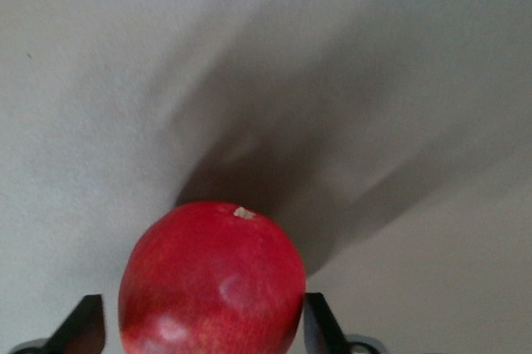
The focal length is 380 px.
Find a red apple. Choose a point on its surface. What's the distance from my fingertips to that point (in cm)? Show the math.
Where the fingertips would meet: pixel (203, 304), depth ≈ 16.4 cm
Red apple: pixel (212, 287), depth ≈ 12.2 cm
Ahead = object depth - fingertip depth = 12.2 - 16.4 = -4.2 cm
Right of the fingertips ≈ 0.6 cm
Down from the fingertips ≈ -2.1 cm
Total distance = sqrt(ahead^2 + right^2 + down^2) = sqrt((-4.2)^2 + 0.6^2 + (-2.1)^2) = 4.7 cm
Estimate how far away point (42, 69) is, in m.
0.16
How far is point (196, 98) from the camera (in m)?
0.15
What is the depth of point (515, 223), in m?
0.16
